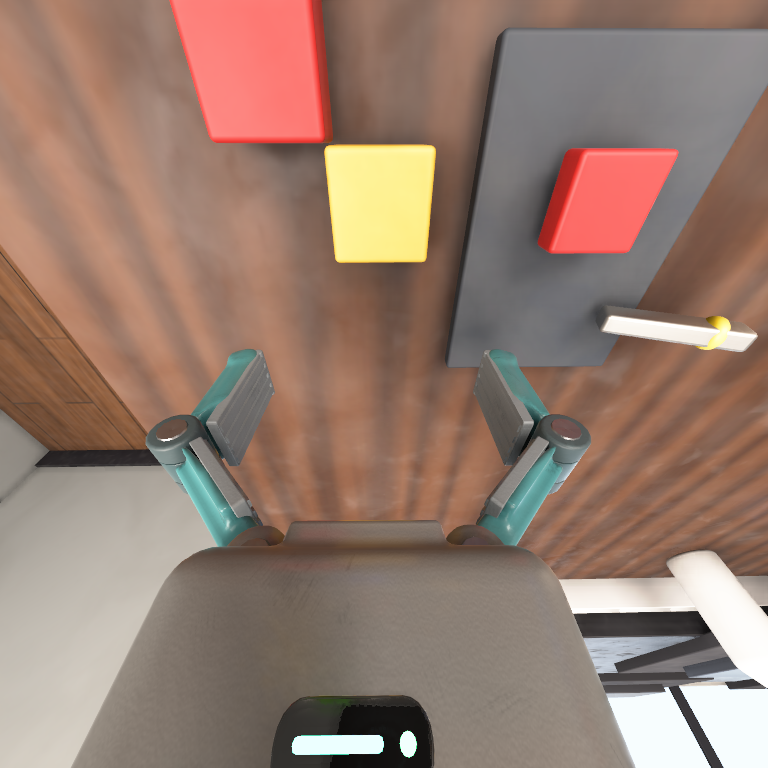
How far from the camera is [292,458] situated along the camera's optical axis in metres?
0.258

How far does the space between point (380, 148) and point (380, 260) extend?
0.124ft

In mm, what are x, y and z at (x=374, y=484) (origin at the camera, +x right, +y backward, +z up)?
(-9, -287, -99)

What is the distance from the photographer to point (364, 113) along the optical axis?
0.116 metres

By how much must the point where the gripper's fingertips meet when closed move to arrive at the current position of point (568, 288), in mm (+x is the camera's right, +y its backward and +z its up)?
(101, -16, 44)

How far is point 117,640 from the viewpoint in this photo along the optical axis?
3.472ft

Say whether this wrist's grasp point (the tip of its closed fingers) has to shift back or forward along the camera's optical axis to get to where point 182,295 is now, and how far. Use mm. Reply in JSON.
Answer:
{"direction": "forward", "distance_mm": 26}

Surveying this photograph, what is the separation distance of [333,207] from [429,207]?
38 millimetres

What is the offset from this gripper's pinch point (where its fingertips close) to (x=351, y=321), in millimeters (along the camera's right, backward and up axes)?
(-15, -38, 31)

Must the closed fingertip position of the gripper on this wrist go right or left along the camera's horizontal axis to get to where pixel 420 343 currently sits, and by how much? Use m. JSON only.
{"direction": "right", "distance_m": 0.028}

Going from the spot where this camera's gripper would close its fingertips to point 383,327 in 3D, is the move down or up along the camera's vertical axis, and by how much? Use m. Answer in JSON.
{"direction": "up", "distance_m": 0.028}

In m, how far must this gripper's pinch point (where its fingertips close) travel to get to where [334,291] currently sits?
0.057

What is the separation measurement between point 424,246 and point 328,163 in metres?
0.046

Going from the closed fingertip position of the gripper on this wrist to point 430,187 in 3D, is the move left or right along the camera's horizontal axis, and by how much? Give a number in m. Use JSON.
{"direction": "right", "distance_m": 0.022}

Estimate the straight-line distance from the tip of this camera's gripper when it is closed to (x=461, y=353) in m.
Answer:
0.067

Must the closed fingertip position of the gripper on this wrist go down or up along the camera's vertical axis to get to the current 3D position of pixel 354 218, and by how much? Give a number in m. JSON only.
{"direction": "up", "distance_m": 0.059}

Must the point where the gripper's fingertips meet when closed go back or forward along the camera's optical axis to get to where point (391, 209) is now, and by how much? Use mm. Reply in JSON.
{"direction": "back", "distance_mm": 22}

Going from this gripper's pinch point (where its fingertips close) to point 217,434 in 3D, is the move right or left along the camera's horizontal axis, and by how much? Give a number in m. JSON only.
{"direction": "left", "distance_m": 0.051}

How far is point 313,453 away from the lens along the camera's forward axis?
0.254 meters

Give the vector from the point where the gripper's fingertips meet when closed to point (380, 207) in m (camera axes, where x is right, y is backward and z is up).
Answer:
(0.003, 0.022, 0.062)
